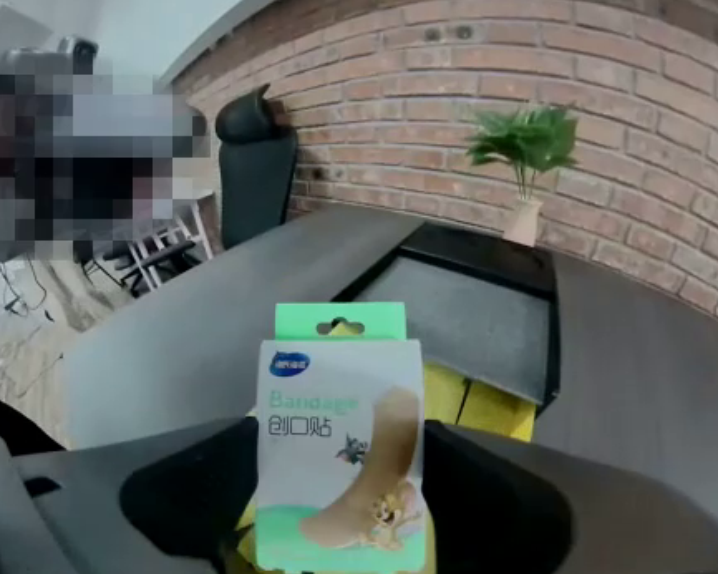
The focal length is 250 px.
Prompt: Which one's further back, the spot at pixel (x=302, y=165) or the spot at pixel (x=314, y=452)?
Response: the spot at pixel (x=302, y=165)

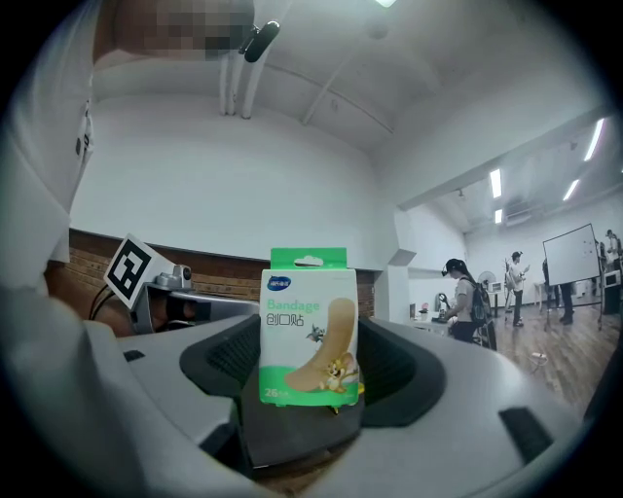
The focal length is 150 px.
Prompt: Which one's further back, the spot at pixel (x=213, y=174) or the spot at pixel (x=358, y=338)?
Response: the spot at pixel (x=213, y=174)

